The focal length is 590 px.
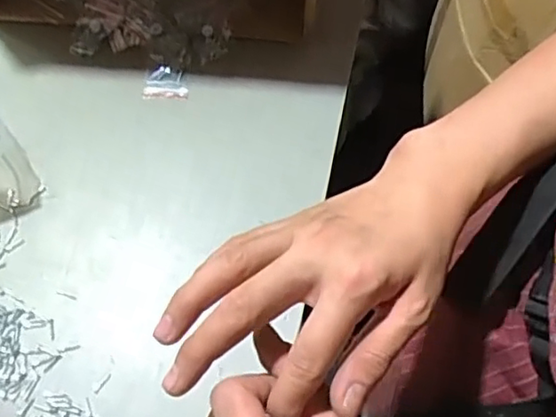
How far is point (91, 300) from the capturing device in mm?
442

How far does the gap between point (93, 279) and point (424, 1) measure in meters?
0.828

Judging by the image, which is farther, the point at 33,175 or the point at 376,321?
the point at 33,175

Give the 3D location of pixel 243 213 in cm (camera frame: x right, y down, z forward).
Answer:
(-2.8, 0.4, 48.4)

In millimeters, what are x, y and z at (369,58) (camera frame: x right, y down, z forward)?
(181, -296, 1165)

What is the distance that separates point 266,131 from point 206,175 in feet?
0.218

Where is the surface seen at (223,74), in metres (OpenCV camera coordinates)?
(-0.050, -0.124, 0.546)

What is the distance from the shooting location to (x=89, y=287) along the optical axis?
446mm

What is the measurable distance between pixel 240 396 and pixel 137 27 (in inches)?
15.08

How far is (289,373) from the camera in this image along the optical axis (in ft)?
0.931

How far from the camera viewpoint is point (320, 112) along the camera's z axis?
0.522 metres

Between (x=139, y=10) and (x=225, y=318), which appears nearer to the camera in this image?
(x=225, y=318)

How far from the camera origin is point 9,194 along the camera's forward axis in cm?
48.1

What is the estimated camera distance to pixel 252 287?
28.4 cm

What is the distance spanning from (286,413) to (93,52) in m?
0.394

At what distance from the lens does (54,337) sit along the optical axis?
431mm

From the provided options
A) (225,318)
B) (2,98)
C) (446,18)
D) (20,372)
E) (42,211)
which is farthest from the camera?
(446,18)

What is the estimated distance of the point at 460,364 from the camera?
0.418 metres

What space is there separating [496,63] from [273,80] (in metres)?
0.236

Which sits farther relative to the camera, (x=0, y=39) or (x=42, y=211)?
(x=0, y=39)

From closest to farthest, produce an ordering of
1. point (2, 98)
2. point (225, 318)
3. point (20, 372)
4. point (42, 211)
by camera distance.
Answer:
point (225, 318)
point (20, 372)
point (42, 211)
point (2, 98)

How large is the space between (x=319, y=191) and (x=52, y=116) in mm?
242

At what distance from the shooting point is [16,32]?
0.554 metres
